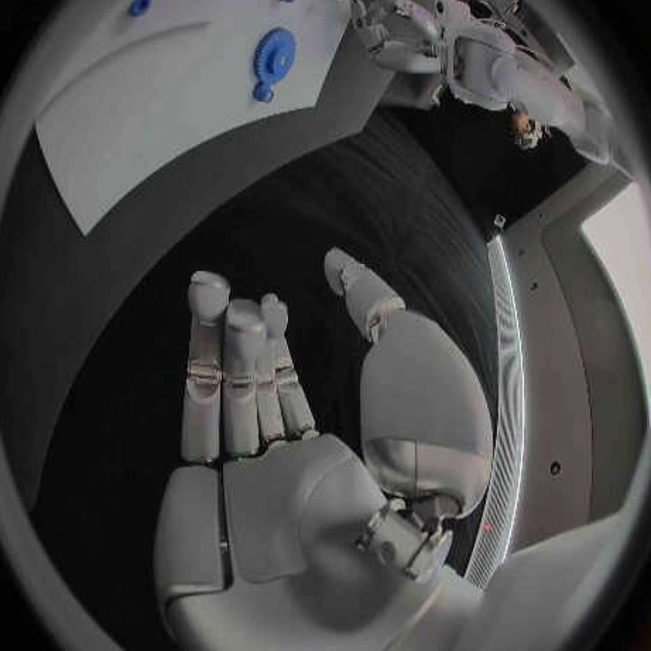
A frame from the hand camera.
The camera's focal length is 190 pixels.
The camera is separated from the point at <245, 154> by 242 millimeters.
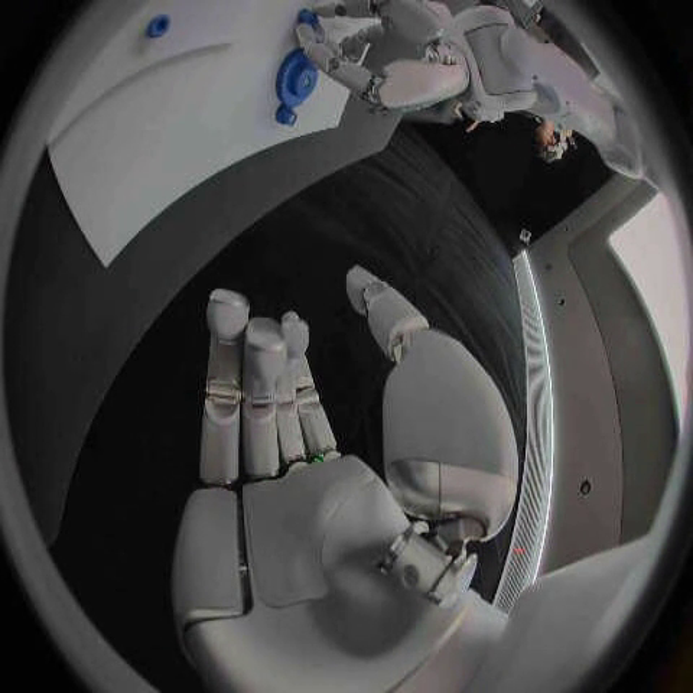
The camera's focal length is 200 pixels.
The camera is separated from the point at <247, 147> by 173 millimeters.
